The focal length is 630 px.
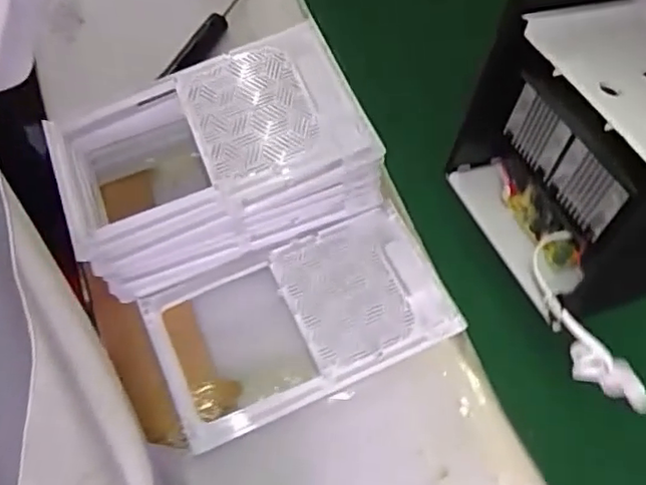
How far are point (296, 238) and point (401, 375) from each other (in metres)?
0.218

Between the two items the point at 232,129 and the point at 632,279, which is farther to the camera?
the point at 232,129

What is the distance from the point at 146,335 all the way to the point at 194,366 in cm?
6.7

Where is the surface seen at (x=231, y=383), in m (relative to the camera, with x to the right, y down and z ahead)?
(-0.109, 0.168, 0.756)

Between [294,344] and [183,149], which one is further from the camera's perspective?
[183,149]

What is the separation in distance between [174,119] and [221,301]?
24.1 centimetres

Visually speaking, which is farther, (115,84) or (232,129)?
(115,84)

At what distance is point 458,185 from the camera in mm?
666

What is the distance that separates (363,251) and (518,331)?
1.170 feet

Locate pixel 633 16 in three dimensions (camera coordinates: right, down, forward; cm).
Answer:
(27.4, -20.0, 56.0)

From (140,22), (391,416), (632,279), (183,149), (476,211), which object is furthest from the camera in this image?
(140,22)

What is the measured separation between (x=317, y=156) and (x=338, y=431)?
31.5cm

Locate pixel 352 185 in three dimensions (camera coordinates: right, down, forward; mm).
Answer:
(36, -69, 772)

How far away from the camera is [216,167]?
2.342ft

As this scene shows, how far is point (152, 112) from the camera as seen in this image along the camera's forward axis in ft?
2.595

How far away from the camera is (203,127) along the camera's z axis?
0.729m

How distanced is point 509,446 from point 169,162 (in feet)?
1.846

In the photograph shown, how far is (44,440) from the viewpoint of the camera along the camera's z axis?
278 millimetres

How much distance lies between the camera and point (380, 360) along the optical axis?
2.476 ft

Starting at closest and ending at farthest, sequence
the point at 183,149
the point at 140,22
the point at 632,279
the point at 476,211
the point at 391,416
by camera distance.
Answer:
the point at 632,279 → the point at 476,211 → the point at 391,416 → the point at 183,149 → the point at 140,22

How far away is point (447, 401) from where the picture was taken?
0.741 meters

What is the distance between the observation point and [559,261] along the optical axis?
1.982ft

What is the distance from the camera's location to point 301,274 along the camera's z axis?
795 mm
